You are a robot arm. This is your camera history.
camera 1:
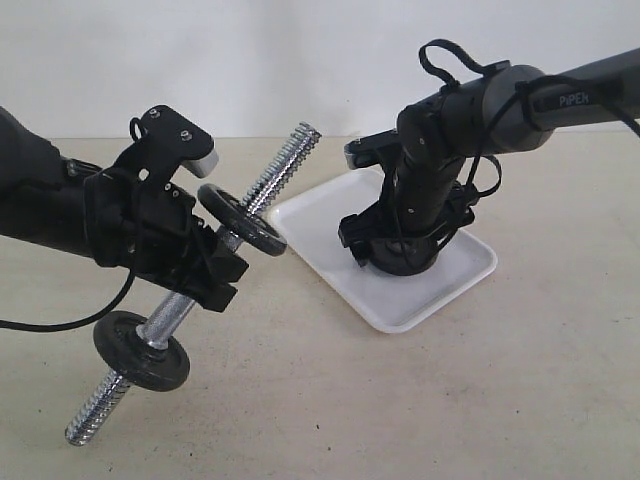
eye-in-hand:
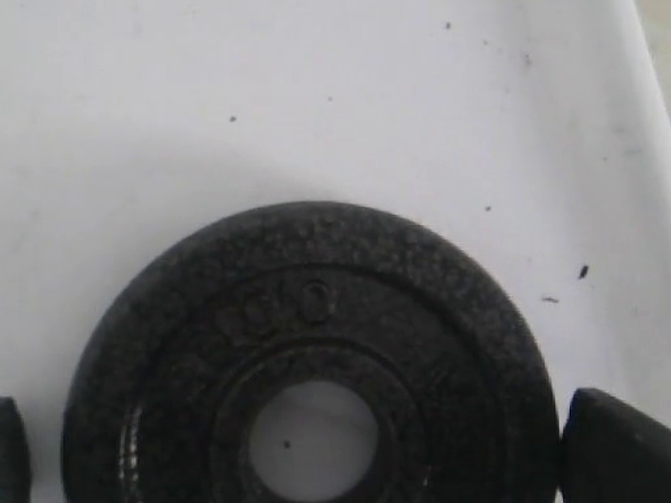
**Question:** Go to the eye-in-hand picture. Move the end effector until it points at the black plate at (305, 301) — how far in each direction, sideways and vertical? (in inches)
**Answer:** Right 0.0 inches, up 1.1 inches.

